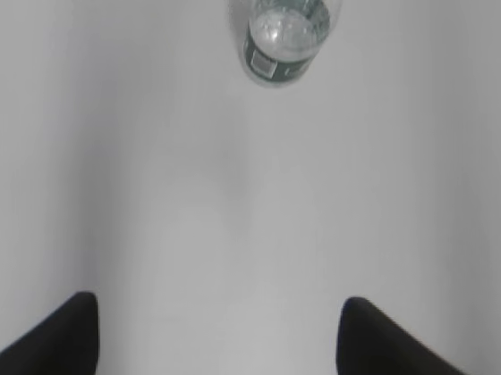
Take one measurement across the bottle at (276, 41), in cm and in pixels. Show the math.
Physical size ≈ 6.5 cm
Opposite edges: (245, 41), (324, 41)
Size in the image = 324 - 245 = 79 px
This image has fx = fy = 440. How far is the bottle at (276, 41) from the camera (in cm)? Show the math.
Depth = focal length × physical size / size in the image = 440 × 6.5 / 79 = 36.2 cm
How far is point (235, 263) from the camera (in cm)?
39.6
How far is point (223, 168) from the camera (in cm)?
40.4
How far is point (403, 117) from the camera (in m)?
0.407
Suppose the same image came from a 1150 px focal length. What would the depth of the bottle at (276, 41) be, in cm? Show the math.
Depth = focal length × physical size / size in the image = 1150 × 6.5 / 79 = 94.6 cm
